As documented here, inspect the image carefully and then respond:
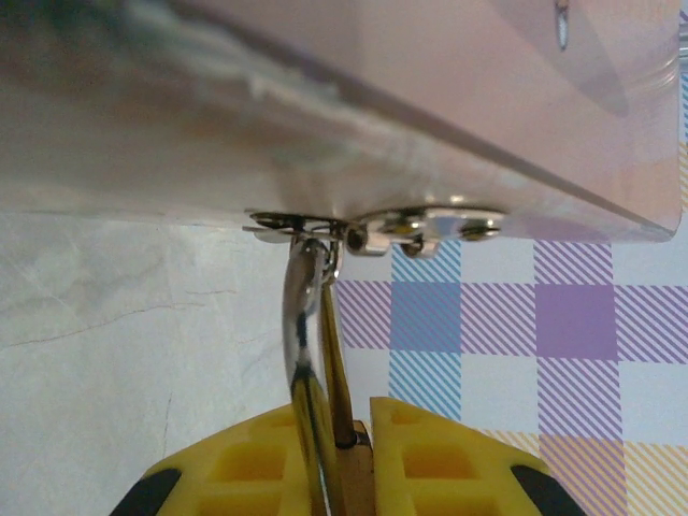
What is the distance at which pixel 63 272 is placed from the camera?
0.478ft

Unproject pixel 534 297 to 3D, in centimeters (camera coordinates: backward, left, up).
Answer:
(-51.6, -24.2, -4.6)

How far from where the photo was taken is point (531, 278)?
52.0 centimetres

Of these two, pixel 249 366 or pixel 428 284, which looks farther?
pixel 428 284

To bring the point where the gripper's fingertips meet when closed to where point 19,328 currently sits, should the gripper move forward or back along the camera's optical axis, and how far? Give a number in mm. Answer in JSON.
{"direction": "forward", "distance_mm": 37}

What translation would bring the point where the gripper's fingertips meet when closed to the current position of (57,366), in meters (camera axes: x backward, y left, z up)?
(-0.051, 0.097, -0.001)

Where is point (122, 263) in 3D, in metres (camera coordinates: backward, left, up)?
(-0.174, 0.089, -0.002)

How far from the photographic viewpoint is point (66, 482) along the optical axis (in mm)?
148

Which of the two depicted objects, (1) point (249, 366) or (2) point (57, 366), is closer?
(2) point (57, 366)

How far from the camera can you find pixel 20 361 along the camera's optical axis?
0.131 meters

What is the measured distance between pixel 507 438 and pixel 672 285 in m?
0.262

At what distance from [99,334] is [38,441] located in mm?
40

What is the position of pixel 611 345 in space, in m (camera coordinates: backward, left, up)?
(-0.489, -0.320, -0.101)

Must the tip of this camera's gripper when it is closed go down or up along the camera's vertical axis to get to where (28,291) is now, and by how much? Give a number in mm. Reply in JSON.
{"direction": "up", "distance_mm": 25}

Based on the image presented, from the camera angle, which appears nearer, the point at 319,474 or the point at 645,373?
the point at 319,474

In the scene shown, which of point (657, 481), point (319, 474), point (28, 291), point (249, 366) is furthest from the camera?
point (657, 481)

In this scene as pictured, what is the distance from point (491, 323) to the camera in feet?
1.709

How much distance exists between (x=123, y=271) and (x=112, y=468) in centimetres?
8.0

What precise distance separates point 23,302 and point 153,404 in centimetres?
8.4

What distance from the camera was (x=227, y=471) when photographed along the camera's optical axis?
0.233 feet

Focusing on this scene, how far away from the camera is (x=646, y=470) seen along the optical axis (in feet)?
1.515

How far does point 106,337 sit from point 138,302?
22 mm

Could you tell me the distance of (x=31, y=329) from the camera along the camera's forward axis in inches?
5.26

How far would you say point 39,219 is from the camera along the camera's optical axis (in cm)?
13.6

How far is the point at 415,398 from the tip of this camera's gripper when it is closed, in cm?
46.3

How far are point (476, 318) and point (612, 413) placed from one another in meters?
0.180

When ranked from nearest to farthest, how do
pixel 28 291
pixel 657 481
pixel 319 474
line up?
pixel 319 474 → pixel 28 291 → pixel 657 481
